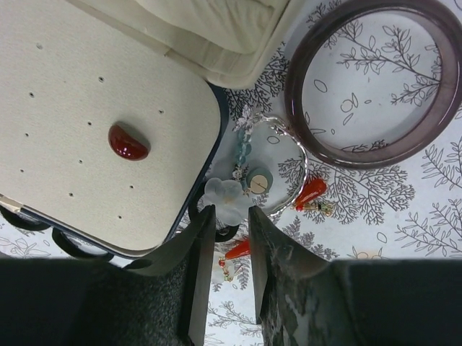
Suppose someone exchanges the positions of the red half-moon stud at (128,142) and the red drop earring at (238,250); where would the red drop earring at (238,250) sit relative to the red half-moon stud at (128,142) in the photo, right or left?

Left

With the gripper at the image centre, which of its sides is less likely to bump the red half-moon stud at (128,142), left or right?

Right

